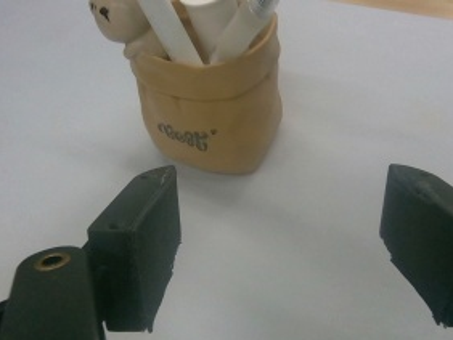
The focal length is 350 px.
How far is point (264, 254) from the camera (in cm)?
18.1
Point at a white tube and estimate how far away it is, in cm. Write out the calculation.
Location: (251, 20)
Edges: (230, 21), (252, 37)
Span in the image = √((252 - 230)² + (37 - 21)²) = 27 px
Actual span ≈ 1.1 cm
Distance = focal length · actual span / span in the image = 350 · 1.1 / 27 = 14.3 cm
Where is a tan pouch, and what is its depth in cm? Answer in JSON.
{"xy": [211, 105], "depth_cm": 17.0}
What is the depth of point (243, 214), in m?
0.20
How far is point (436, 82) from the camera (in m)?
0.25
